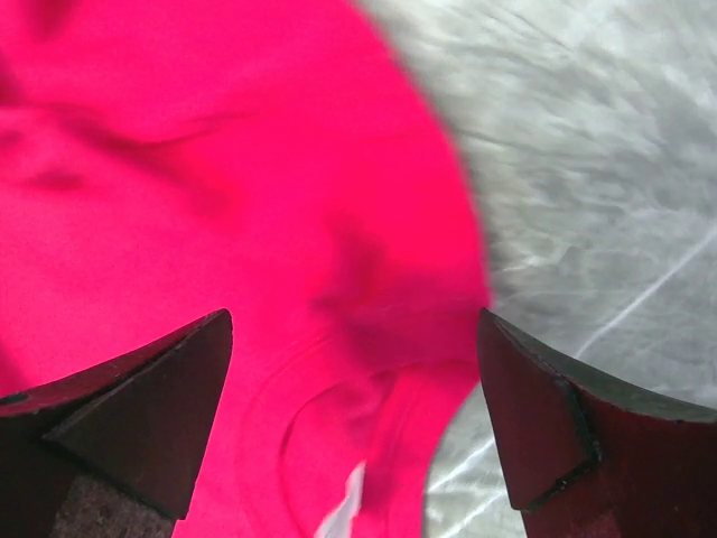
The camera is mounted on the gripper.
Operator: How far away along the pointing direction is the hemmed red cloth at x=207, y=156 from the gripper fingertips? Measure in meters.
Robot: 0.065 m along the approach axis.
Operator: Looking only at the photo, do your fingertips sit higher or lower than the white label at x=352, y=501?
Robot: In the photo, the fingertips appear higher than the white label at x=352, y=501.
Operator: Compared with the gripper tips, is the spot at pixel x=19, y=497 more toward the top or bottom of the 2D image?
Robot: The spot at pixel x=19, y=497 is closer to the bottom edge than the gripper tips.
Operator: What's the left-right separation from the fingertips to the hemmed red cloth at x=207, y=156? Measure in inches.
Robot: 2.3 in left, more or less.
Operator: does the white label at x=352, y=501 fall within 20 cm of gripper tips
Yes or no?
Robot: Yes.
